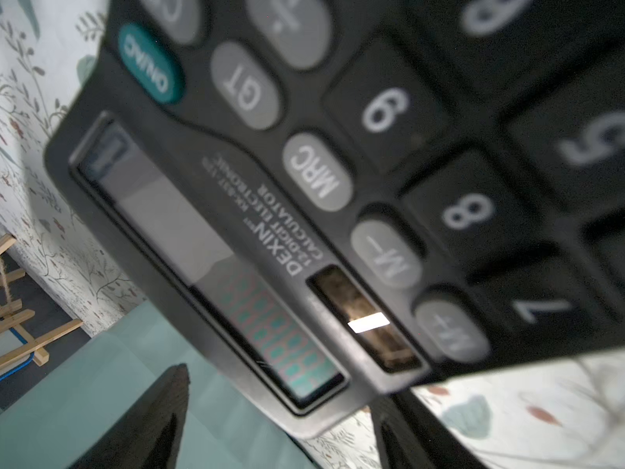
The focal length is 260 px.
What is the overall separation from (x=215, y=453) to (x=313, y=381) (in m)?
0.180

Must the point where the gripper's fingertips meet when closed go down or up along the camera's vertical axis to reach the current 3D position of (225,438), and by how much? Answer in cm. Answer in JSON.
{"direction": "down", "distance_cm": 10.1}

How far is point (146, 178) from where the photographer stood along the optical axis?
6.4cm

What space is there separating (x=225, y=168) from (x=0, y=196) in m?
0.442

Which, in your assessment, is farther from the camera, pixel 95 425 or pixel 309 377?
pixel 95 425

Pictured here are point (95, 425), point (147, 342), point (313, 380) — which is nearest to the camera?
point (313, 380)

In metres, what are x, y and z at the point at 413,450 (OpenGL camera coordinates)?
(0.024, -0.050, -0.070)

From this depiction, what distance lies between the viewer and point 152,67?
0.172ft

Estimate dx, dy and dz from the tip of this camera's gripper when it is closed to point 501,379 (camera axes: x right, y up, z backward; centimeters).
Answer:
(7.6, 0.2, -0.6)

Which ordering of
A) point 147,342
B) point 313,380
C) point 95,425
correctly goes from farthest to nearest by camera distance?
point 147,342
point 95,425
point 313,380

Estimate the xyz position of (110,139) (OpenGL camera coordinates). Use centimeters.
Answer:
(-5.2, 2.3, -6.1)

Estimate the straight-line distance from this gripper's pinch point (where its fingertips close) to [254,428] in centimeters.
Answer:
17.3

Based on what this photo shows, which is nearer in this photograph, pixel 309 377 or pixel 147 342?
pixel 309 377

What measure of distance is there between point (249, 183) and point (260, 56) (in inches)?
0.93

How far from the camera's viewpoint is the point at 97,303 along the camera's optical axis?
1.138ft

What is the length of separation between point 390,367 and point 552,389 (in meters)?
0.064

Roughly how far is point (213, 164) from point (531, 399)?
124 millimetres

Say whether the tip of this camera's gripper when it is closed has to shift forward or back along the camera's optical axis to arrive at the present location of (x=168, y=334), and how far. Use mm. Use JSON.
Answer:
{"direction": "forward", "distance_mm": 101}

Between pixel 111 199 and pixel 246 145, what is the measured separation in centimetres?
4.5

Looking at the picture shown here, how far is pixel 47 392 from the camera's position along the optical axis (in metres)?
0.142

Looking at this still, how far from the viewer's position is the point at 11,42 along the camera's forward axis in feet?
0.378

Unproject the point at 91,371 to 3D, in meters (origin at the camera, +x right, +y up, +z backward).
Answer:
(-0.145, -0.084, -0.156)

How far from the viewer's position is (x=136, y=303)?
254 millimetres

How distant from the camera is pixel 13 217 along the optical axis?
31.0 cm

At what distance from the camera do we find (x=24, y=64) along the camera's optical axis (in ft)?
0.394

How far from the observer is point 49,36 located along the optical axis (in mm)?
102

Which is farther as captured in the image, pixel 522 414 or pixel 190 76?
pixel 522 414
